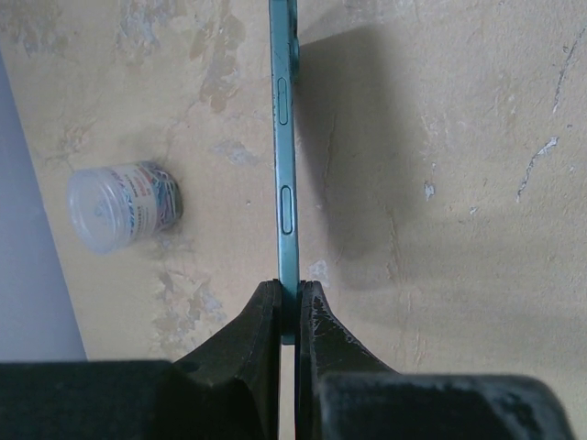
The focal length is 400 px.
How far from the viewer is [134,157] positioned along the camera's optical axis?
319 mm

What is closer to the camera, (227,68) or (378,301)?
(378,301)

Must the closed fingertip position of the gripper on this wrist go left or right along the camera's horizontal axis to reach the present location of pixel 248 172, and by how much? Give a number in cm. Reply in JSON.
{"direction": "left", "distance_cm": 2.9}

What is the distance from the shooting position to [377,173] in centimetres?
20.4

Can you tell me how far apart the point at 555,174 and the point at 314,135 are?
0.119 m

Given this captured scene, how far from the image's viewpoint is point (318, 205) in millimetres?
230

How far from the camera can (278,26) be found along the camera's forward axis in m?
0.150

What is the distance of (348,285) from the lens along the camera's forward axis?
231 mm

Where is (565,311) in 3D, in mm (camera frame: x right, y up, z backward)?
(121, -41, -167)

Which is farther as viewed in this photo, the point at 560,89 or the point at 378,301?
the point at 378,301

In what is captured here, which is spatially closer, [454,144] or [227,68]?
[454,144]

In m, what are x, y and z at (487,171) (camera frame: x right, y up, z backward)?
(0.088, 0.022, -0.173)

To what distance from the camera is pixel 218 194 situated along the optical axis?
0.901 feet

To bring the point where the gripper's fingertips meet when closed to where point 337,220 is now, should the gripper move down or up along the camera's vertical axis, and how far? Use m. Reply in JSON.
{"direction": "up", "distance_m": 0.026}

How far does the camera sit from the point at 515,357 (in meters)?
0.185

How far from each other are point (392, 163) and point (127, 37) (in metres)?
0.219

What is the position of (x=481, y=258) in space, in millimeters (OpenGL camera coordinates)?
(90, -19, -183)

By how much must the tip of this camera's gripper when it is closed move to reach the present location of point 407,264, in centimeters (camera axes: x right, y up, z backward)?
(6.0, 0.3, -5.8)

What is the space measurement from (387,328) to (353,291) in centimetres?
2.8

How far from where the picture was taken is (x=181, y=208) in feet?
0.981

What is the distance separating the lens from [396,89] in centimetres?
18.8

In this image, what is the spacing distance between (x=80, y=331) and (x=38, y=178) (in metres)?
0.175

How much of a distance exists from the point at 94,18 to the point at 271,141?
0.187 metres

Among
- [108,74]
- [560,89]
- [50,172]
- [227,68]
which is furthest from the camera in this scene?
[50,172]

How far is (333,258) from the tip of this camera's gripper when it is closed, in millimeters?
88

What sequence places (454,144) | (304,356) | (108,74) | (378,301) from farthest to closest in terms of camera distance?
(108,74) → (378,301) → (454,144) → (304,356)

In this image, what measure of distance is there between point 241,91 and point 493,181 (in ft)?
0.502
